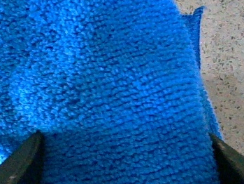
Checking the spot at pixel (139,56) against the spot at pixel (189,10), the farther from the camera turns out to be the spot at pixel (189,10).
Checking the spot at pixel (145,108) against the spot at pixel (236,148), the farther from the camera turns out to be the spot at pixel (236,148).
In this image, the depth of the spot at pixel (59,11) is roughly 9.2cm.
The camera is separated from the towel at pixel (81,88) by 8.9cm.
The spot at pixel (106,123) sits 8.9cm from the camera.
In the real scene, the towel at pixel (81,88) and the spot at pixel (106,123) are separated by 1.4cm, point to point.
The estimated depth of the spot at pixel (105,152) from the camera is 8.7cm.
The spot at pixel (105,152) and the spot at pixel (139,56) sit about 3.3cm from each other.
